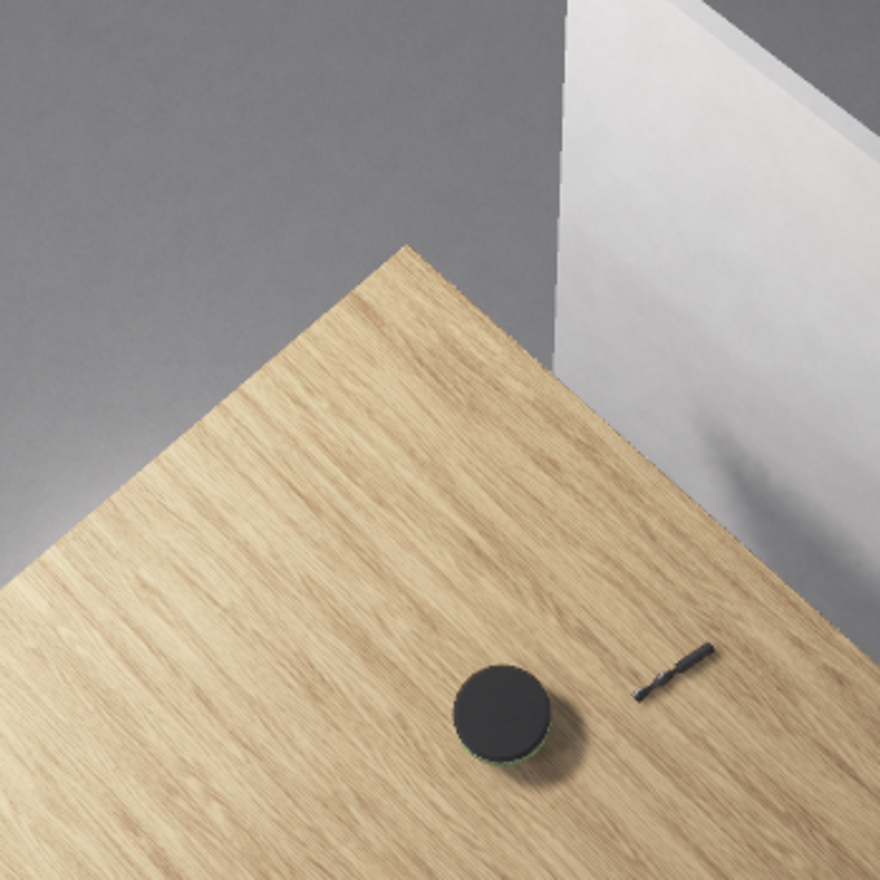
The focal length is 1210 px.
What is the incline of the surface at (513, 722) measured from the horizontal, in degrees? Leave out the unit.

0

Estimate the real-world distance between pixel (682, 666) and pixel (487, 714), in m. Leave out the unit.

0.179

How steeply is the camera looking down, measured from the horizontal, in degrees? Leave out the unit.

66

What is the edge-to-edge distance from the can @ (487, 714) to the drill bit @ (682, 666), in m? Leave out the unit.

0.074

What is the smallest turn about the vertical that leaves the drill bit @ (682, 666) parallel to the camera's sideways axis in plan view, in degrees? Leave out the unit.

33

